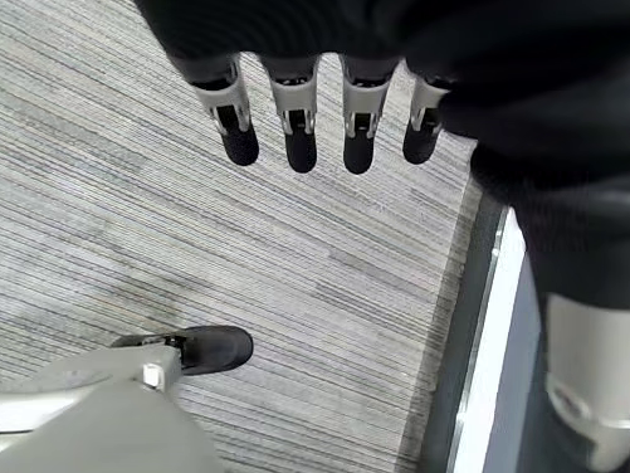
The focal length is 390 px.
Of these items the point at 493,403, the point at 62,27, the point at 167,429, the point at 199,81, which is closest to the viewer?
the point at 199,81

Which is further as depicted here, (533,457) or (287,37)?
(533,457)

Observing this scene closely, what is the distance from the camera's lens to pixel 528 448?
55.9 cm

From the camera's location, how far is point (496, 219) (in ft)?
2.205

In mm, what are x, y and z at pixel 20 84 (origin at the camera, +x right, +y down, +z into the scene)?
(-395, -204, 587)

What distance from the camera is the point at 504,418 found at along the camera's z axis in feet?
1.819

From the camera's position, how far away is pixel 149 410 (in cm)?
19.5

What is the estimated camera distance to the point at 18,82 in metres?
0.587

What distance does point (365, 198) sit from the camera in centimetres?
72.4

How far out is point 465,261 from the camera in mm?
765

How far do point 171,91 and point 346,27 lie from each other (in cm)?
62.4

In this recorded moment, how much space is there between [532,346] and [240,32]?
65.4 centimetres

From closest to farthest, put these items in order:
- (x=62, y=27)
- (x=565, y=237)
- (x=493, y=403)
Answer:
1. (x=565, y=237)
2. (x=493, y=403)
3. (x=62, y=27)

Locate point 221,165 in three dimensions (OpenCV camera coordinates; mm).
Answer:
(-146, -111, 650)

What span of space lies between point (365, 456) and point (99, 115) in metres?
0.660

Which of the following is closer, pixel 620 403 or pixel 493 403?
pixel 620 403

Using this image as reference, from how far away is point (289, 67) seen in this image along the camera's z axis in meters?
0.150

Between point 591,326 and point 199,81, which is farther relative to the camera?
point 199,81

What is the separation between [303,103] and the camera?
17.4cm

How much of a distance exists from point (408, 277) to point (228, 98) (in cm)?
61.3

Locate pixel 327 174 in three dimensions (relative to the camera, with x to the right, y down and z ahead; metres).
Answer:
(0.023, -0.110, 0.707)

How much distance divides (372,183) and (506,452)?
49.0 centimetres
